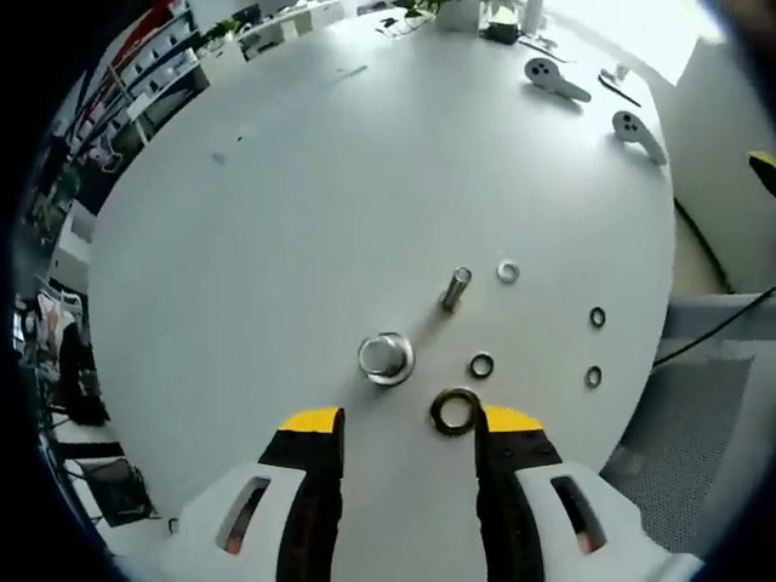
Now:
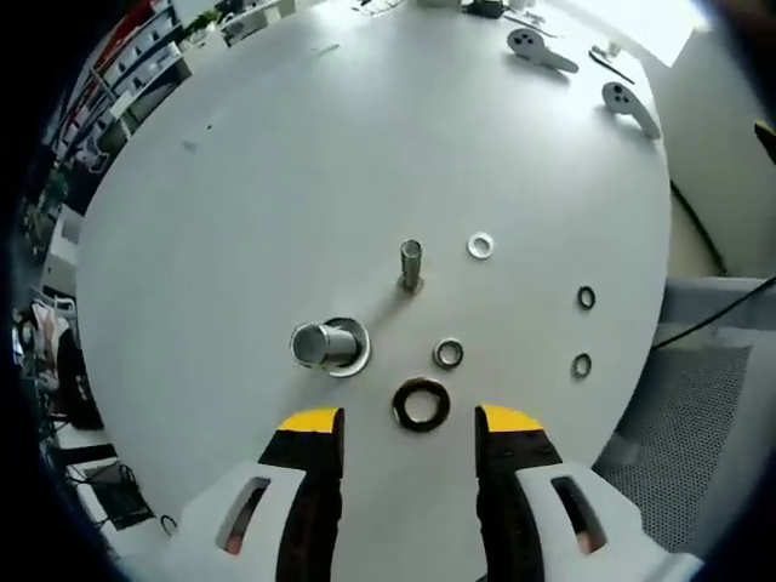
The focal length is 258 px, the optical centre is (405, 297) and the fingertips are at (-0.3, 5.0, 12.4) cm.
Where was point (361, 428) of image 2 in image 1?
[398, 433]
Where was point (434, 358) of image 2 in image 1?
[468, 369]
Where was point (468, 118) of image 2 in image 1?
[491, 147]
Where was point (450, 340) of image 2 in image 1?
[482, 353]
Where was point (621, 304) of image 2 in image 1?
[628, 323]
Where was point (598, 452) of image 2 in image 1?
[605, 458]
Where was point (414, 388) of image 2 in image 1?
[450, 396]
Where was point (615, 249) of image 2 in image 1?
[623, 272]
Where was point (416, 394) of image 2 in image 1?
[451, 401]
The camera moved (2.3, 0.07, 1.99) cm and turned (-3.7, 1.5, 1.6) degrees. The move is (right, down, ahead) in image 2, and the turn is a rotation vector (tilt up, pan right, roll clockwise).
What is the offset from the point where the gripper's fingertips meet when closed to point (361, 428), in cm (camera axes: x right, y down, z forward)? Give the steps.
Same point in image 1: (398, 433)
Lens distortion: too large to triangulate
Estimated depth: about 15.2 cm
Right of the camera: about -2.9 cm
Down from the camera: about 8.6 cm
From the fingertips = (right, down, depth) - fingertips = (-2.9, 8.6, 15.2) - (-0.3, 5.0, 12.4) = (-2.6, 3.6, 2.8) cm
Is that point where the fingertips would close? no
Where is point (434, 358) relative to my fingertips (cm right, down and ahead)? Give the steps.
Same point in image 1: (468, 369)
Lens distortion: small
Corrected for the turn = (468, 369) rotated by (3.7, -1.5, -1.6) degrees = (462, 349)
Disparity in x = 462 - 434 = 28 px
Pixels from centre = 462 - 405 = 57 px
Depth = (focal length * move right - pixels from centre * move ahead) / disparity = (258 * 2.3 - 57 * 1.99) / 28 = (593.4 - 113.43) / 28 = 479.97 / 28 = 17.1 cm
Right of the camera = (x - centre x) * depth / focal length = (434 - 405) * 17.1 / 258 = 1.9 cm
Down from the camera = (y - centre y) * depth / focal length = (358 - 297) * 17.1 / 258 = 4.0 cm
From the fingertips = (right, down, depth) - fingertips = (1.9, 4.0, 17.1) - (-0.3, 5.0, 12.4) = (2.2, -1.0, 4.7) cm
Is that point where the fingertips would close? no
